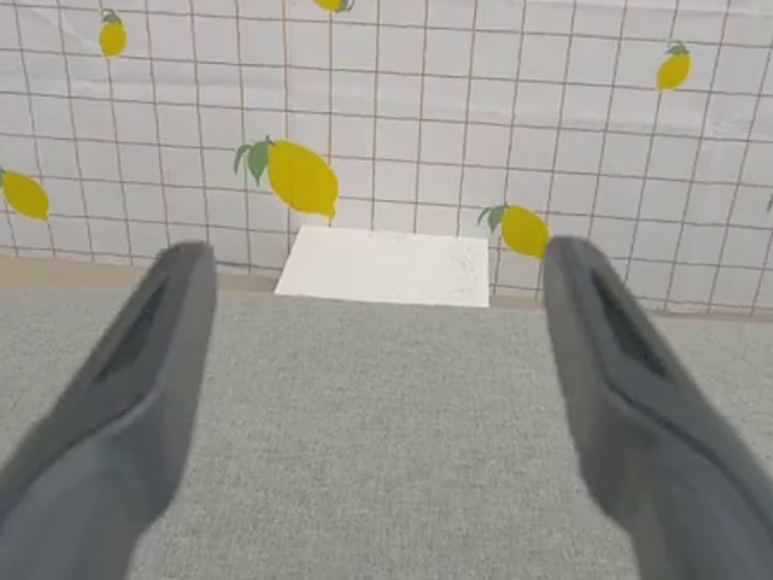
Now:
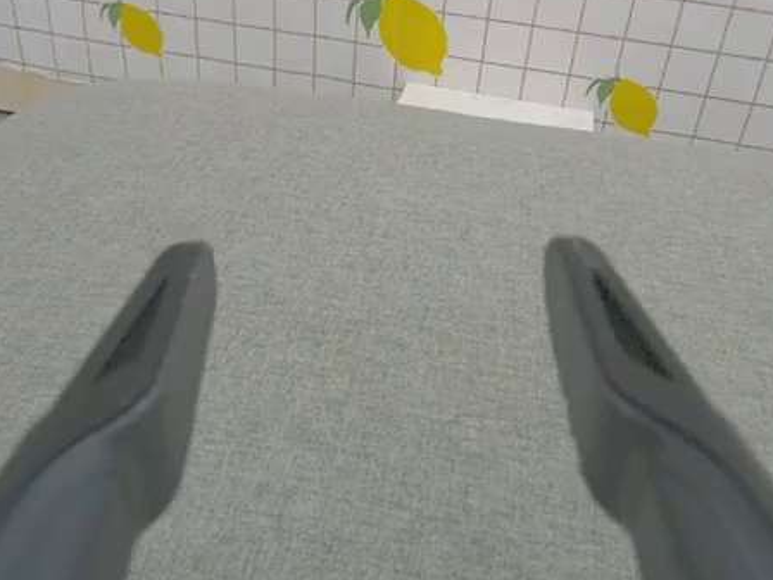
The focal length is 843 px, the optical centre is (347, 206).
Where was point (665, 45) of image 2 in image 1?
[547, 171]
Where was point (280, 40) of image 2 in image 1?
[170, 195]
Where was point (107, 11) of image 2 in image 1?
out of view
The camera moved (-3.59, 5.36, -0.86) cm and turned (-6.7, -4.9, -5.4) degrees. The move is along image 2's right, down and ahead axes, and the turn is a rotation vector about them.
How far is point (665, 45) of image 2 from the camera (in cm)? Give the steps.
Same point in image 1: (547, 171)
Lens distortion: small
Without the rotation = (547, 171) rotated by (6.7, 4.9, 5.4) degrees = (635, 93)
Shift in y = 93 - 45 = 48 px
Pixels from centre = 93 - 206 = -113 px
Depth = (focal length * move down - pixels from centre * move ahead) / shift = (843 * 5.36 - (-113) * (-0.86)) / 48 = (4518.48 - 97.18) / 48 = 4421.3 / 48 = 92.1 cm
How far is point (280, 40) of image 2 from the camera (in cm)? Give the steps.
Same point in image 1: (170, 195)
Lens distortion: small
Without the rotation = (170, 195) rotated by (6.7, 4.9, 5.4) degrees = (249, 84)
Shift in y = 84 - 40 = 44 px
Pixels from centre = 84 - 206 = -122 px
Depth = (focal length * move down - pixels from centre * move ahead) / shift = (843 * 5.36 - (-122) * (-0.86)) / 44 = (4518.48 - 104.92) / 44 = 4413.56 / 44 = 100.3 cm
